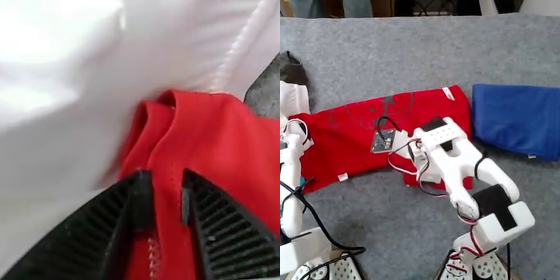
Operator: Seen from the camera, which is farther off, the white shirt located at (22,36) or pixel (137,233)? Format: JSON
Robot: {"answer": "pixel (137,233)"}
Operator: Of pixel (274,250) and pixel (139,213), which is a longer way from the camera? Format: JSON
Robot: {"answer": "pixel (139,213)"}
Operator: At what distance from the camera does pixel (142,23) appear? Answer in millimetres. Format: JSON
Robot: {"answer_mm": 100}
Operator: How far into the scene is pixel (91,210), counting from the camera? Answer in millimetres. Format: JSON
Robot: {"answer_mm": 106}
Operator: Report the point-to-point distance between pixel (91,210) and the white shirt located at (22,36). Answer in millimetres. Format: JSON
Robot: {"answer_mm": 52}
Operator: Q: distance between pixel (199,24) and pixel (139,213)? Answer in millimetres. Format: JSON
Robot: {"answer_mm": 63}
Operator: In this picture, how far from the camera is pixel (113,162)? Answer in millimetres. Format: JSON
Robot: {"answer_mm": 135}
